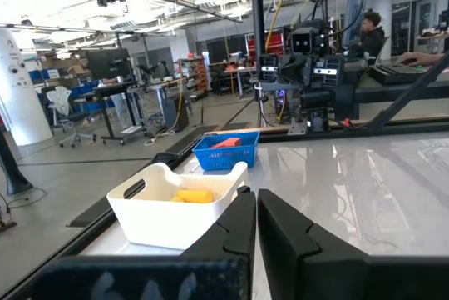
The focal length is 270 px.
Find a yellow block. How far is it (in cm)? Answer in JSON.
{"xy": [193, 196], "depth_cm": 46.7}
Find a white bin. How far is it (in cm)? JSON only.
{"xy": [161, 223], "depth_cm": 39.2}
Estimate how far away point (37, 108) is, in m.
4.574
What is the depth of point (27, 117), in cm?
445.0
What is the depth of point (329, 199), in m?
0.424
